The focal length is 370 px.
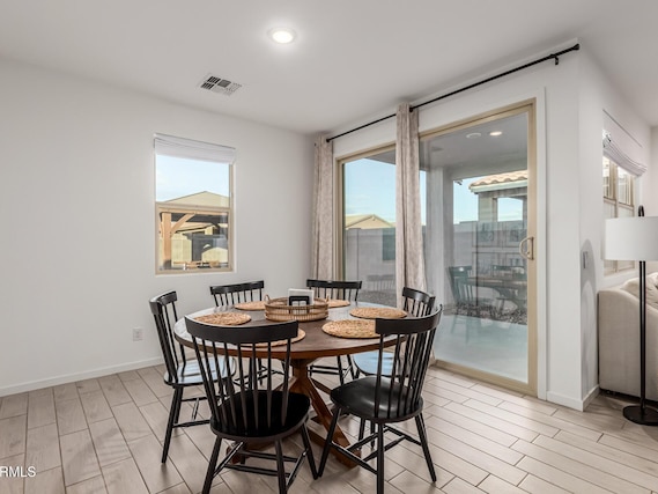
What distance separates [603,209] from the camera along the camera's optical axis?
3.15 m

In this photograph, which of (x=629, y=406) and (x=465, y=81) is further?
(x=465, y=81)

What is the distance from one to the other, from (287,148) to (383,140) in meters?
1.29

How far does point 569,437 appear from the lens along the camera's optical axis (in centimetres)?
230

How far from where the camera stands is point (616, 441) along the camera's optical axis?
2.27m

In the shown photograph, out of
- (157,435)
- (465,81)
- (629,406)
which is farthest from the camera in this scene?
(465,81)

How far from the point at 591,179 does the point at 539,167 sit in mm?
405

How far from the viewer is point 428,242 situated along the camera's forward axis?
12.2ft

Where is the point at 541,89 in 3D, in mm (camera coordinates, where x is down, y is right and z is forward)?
(-1206, 1629, 2839)

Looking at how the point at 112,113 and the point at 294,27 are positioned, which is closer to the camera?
the point at 294,27

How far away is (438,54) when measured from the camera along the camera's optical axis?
2878mm

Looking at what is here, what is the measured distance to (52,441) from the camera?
224cm

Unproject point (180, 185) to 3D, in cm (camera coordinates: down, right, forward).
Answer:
(-66, -158, 390)

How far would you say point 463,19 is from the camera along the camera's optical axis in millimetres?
2435

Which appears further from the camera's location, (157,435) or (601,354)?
(601,354)

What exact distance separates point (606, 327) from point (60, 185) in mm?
4699

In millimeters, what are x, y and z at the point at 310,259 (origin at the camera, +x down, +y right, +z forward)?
(169, -249, 4891)

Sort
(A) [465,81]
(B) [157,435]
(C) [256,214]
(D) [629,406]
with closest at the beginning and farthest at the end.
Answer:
(B) [157,435]
(D) [629,406]
(A) [465,81]
(C) [256,214]

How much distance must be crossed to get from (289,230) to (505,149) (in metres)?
2.61

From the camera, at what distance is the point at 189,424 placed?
2.08 meters

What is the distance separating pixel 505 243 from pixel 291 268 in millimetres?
2548

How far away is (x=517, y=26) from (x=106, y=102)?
345 centimetres

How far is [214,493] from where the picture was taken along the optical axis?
5.84 feet
